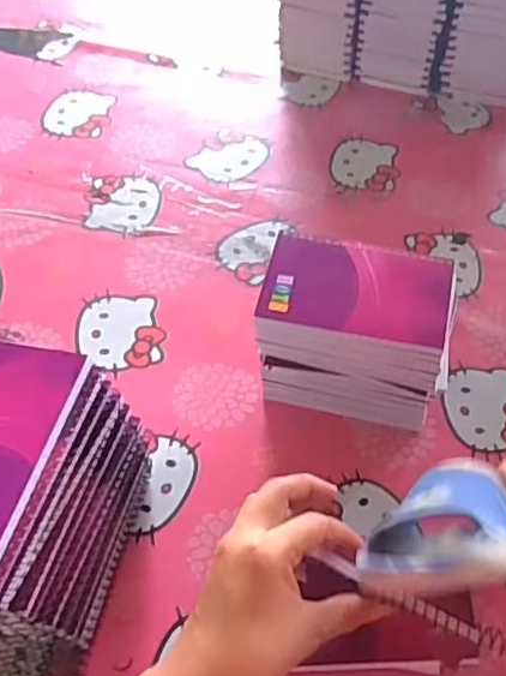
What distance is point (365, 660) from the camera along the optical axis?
0.427 metres

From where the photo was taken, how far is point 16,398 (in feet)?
1.255

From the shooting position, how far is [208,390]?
56.5 centimetres

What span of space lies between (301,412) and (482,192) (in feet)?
1.073

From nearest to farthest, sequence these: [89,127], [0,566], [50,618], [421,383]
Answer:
[0,566] < [50,618] < [421,383] < [89,127]

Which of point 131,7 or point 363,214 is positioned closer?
point 363,214

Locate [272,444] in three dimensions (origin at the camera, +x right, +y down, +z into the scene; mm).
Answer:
(17, 84, 531)

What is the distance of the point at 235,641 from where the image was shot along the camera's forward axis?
33.1 cm

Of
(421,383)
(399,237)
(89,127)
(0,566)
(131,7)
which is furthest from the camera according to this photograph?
(131,7)

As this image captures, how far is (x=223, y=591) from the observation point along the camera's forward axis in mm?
345

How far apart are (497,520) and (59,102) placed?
68.2cm

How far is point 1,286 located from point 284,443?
30.4 centimetres

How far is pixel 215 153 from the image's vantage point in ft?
2.431

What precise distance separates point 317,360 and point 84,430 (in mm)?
170

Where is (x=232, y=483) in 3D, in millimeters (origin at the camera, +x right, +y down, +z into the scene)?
(-14, 110, 514)

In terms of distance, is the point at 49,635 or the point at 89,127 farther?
the point at 89,127

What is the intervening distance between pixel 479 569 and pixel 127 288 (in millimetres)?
424

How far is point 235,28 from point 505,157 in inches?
15.40

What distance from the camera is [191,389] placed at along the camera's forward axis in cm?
56.7

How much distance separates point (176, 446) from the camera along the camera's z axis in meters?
0.538

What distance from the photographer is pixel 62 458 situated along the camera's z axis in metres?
0.380

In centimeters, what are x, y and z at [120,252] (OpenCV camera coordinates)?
(-12.2, -8.0, 66.0)

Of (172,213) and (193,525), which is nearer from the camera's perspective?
(193,525)
